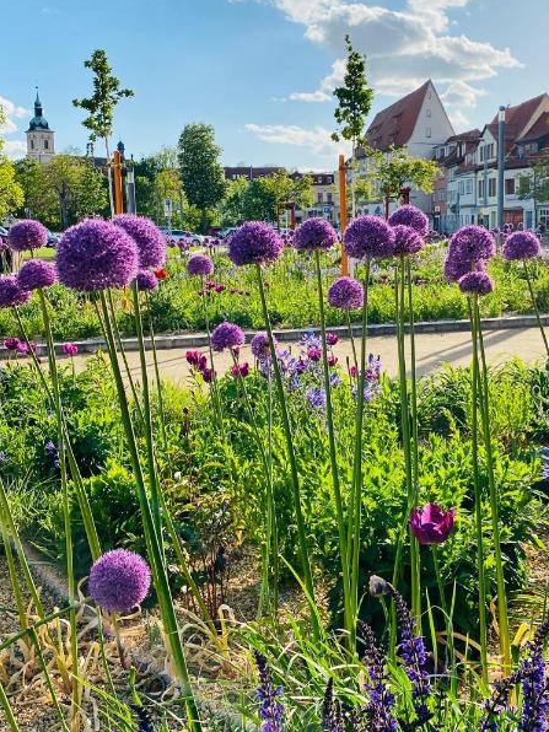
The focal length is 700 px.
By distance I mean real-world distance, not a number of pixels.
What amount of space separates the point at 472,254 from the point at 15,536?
1755mm

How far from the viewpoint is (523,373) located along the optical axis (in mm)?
5367

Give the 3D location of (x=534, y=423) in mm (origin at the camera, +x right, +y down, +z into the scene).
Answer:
(1770, 385, 4705)

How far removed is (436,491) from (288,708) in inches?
48.7

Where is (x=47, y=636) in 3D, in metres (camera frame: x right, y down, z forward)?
(-0.83, 0.99, 2.68)

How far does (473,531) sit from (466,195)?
66.1m

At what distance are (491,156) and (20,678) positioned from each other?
62118 mm

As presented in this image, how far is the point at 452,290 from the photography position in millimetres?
11972

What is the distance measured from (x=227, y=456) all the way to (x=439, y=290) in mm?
9187

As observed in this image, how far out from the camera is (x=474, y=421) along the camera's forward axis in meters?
2.03

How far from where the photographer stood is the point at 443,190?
229 ft

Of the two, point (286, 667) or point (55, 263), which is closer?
point (55, 263)

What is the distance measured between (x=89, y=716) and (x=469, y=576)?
55.5 inches

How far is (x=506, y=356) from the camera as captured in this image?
25.9 feet

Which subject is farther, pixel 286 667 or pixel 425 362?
pixel 425 362

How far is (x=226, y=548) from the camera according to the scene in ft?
11.6

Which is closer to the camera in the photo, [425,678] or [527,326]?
[425,678]

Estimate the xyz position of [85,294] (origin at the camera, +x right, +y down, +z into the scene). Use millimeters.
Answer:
(-410, -158, 1533)

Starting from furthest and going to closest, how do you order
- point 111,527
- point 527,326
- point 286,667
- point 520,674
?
point 527,326
point 111,527
point 286,667
point 520,674

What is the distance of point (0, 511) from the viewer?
234cm

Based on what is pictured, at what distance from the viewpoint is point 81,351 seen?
982 centimetres

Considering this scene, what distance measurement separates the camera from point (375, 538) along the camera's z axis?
2.70m

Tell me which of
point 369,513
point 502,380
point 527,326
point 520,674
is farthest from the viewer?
point 527,326
